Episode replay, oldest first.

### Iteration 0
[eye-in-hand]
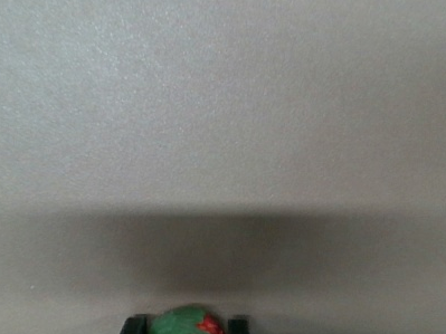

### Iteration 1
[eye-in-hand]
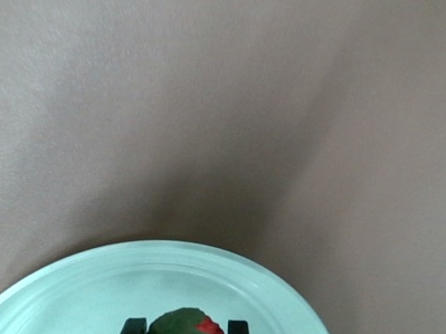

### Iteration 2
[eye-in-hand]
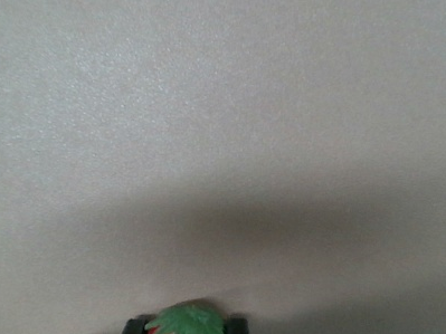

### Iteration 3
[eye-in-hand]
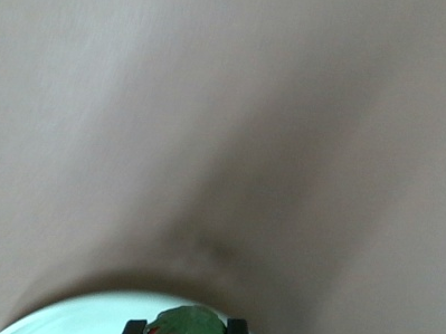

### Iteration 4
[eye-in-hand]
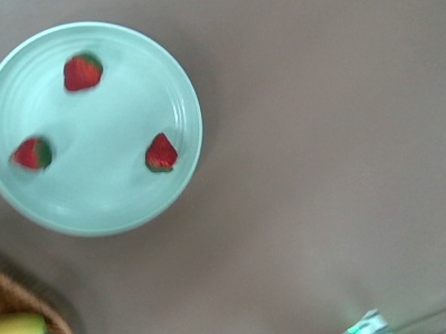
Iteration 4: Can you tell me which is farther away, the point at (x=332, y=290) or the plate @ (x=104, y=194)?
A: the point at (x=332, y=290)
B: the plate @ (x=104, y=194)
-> A
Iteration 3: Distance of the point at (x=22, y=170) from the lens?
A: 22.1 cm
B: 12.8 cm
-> A
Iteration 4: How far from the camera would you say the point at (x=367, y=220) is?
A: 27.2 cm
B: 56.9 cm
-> B
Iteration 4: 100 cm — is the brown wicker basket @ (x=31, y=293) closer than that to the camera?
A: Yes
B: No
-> A
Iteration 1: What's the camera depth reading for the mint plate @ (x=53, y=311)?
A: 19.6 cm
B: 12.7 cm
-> A
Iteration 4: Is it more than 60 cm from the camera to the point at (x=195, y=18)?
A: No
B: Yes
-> A
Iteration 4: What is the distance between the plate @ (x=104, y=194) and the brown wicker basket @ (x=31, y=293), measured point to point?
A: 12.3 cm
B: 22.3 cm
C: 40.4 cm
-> A
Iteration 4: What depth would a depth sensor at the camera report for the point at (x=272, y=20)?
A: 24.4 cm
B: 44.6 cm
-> B
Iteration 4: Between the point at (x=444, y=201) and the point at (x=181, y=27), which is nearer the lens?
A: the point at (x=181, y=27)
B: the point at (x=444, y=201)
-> A
